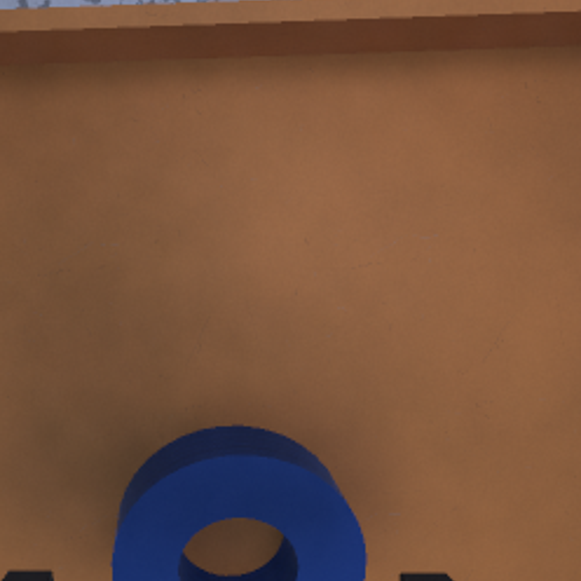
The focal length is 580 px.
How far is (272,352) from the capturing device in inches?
6.27

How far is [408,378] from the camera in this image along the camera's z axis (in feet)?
0.553

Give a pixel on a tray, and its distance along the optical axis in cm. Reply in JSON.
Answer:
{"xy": [329, 286], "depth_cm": 16.0}

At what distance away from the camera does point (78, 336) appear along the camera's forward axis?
0.483 ft

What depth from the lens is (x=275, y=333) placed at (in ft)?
0.520
